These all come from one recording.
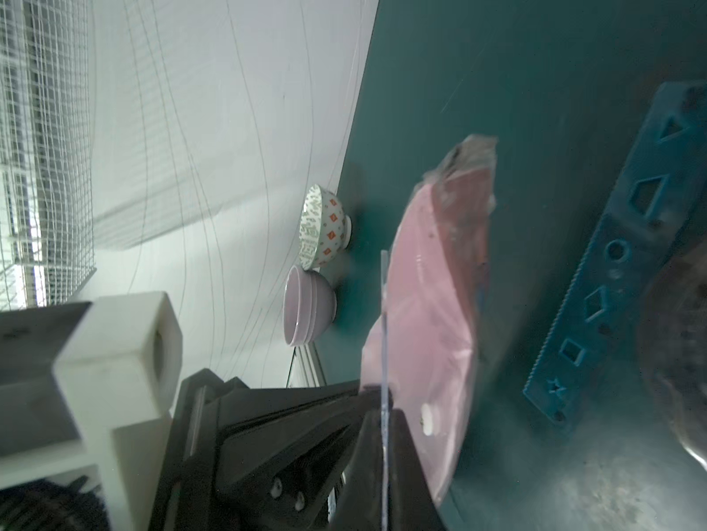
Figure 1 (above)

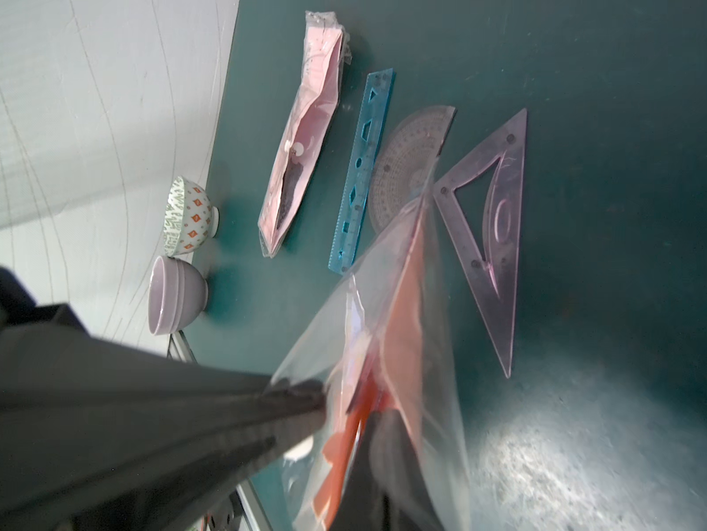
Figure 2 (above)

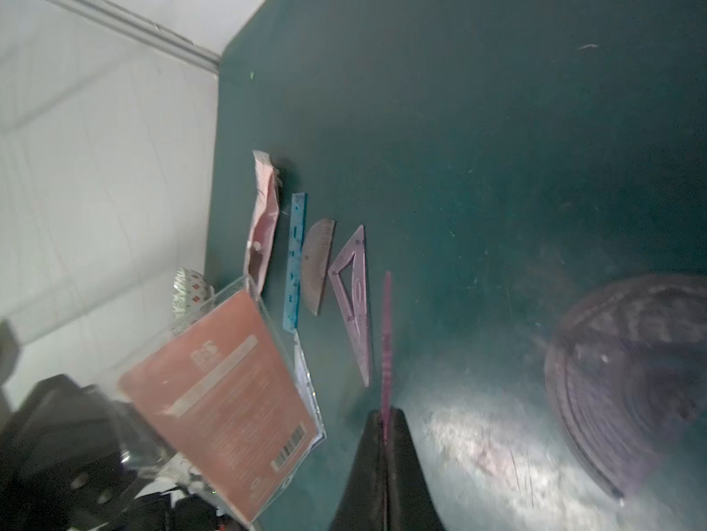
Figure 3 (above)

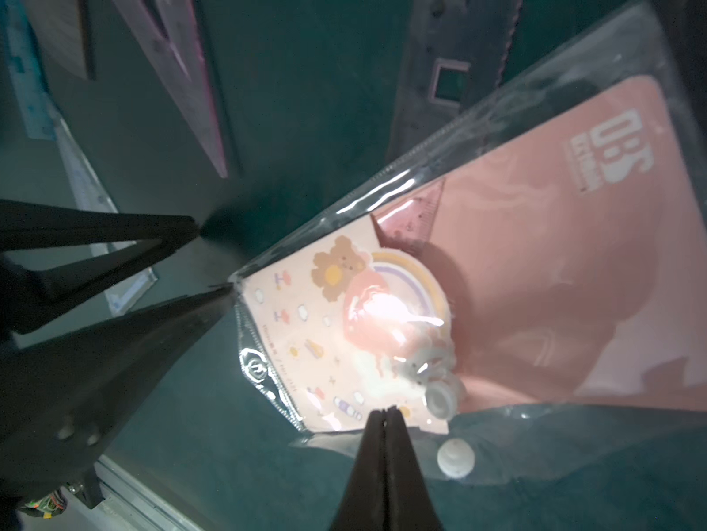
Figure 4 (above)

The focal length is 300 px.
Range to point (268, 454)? 19.1 cm
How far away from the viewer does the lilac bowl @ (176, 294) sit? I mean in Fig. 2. 47.0 cm
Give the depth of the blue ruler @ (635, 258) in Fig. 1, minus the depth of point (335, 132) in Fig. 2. -16.1 cm
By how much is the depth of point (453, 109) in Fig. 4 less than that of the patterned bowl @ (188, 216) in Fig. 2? 36.9 cm
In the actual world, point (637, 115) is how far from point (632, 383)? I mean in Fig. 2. 10.9 cm
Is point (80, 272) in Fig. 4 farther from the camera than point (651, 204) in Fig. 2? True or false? True
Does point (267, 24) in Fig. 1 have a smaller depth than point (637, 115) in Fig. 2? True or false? False
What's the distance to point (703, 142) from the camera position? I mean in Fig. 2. 10.6 cm
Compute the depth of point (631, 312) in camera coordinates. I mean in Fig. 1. 12.7 cm
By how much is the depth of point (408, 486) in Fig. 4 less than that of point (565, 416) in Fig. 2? 7.0 cm
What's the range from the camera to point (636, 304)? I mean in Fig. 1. 12.5 cm
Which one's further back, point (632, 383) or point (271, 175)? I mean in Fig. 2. Point (271, 175)
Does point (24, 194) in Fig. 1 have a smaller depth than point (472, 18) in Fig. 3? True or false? False
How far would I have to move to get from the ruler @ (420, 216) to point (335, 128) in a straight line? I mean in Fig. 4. 4.5 cm
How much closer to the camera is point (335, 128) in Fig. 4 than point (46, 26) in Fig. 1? 23.4 cm
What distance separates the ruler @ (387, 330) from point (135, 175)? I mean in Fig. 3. 65.0 cm
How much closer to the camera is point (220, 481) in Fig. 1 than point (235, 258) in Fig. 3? 42.9 cm
